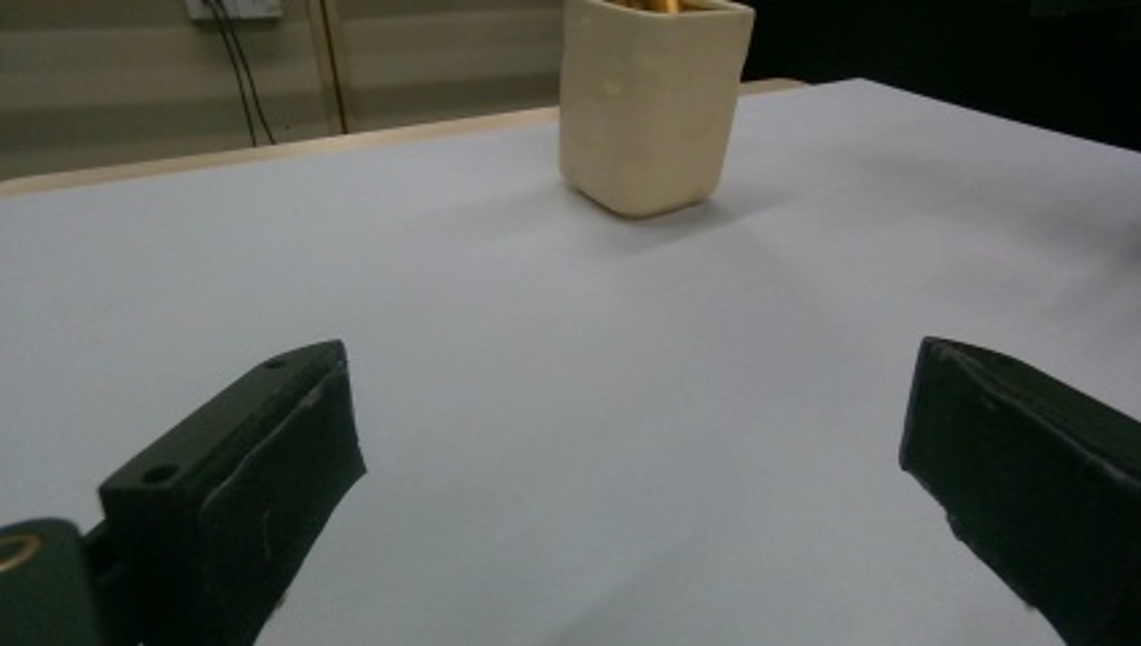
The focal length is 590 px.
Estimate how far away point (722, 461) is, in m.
0.199
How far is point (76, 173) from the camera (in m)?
0.401
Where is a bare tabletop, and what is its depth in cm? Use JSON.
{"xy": [539, 375], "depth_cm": 22.8}
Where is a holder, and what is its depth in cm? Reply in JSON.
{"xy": [652, 103], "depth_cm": 29.4}
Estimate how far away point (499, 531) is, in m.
0.173
